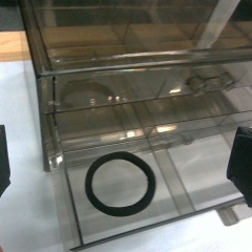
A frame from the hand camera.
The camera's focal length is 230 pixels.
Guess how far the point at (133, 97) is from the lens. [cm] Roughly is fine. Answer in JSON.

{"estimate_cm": 15}

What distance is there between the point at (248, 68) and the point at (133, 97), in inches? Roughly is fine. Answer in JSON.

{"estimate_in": 4}

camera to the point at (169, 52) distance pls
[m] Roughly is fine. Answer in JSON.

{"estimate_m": 0.15}

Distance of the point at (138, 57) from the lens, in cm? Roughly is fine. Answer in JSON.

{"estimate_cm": 14}

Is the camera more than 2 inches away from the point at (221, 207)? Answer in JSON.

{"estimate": true}

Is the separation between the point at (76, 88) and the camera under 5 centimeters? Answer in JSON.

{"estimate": false}

